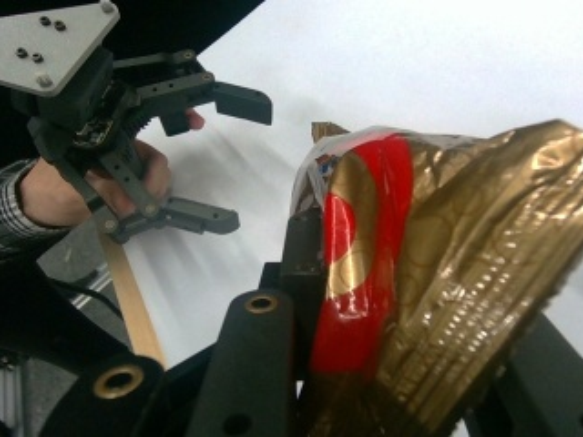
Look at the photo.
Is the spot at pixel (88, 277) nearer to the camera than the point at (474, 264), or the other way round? the point at (474, 264)
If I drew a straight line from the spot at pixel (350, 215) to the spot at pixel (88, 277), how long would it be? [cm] 158.1 cm
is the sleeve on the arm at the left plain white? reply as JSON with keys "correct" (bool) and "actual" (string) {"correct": false, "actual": "dark checked/plaid sleeve"}
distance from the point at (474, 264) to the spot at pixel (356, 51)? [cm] 31.9 cm
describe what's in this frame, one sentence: A wrist-view shot of a shiny gold and red crinkly package held at the gripper, with a person's hand holding another dark robotic gripper over a white table surface.
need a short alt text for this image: Gripper holding gold-and-red package near second gripper
